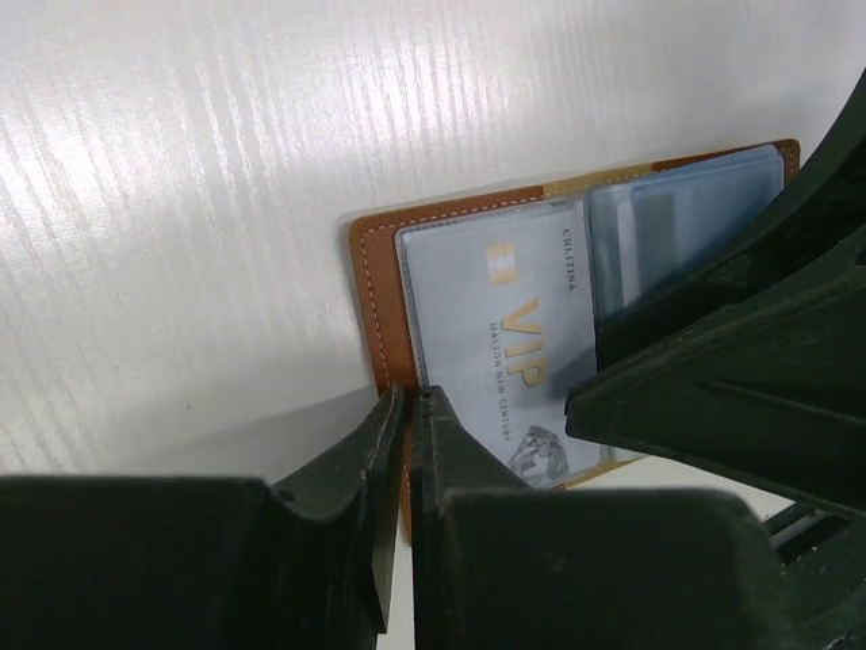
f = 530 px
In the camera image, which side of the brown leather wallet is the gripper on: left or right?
Right
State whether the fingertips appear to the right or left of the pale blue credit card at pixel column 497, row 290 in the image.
Left
